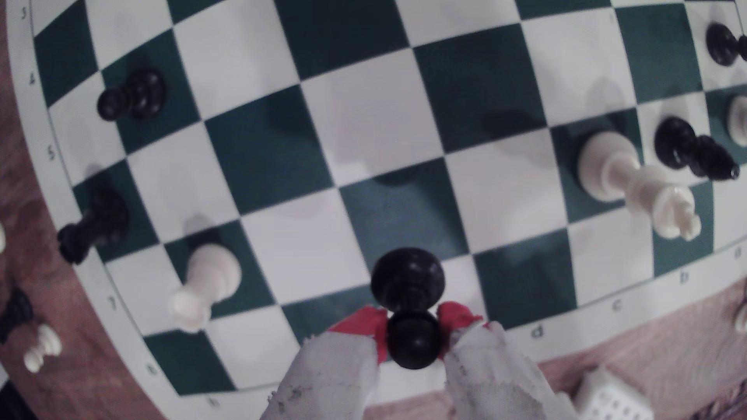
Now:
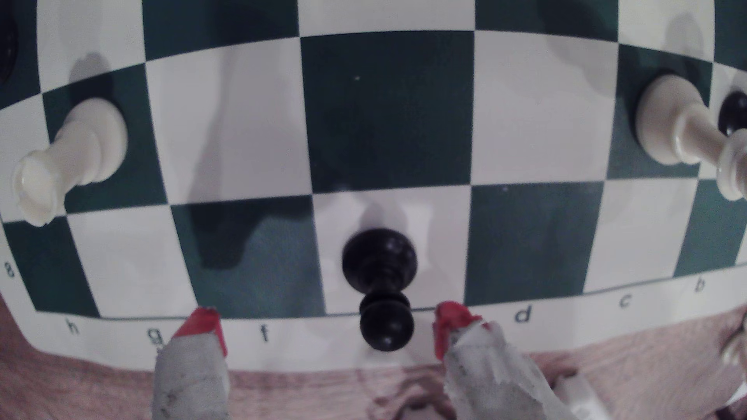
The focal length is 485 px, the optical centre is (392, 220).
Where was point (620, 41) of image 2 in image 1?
[549, 125]
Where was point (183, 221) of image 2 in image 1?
[290, 313]
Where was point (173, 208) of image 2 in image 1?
[282, 306]
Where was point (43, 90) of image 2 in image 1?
[163, 241]
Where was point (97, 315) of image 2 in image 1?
[234, 389]
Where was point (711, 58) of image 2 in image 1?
[633, 104]
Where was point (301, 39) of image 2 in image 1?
[340, 190]
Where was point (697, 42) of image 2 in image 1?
[617, 97]
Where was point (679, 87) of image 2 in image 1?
[603, 143]
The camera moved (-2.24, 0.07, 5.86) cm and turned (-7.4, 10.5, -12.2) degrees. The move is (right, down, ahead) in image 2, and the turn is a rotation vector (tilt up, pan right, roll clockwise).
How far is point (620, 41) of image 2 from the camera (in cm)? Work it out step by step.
Match in image 1: (549, 125)
Lens distortion: too large to triangulate
Depth ~ 9.6 cm
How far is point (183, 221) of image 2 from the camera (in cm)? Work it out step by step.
Match in image 1: (290, 313)
Lens distortion: too large to triangulate
Depth ~ 11.0 cm
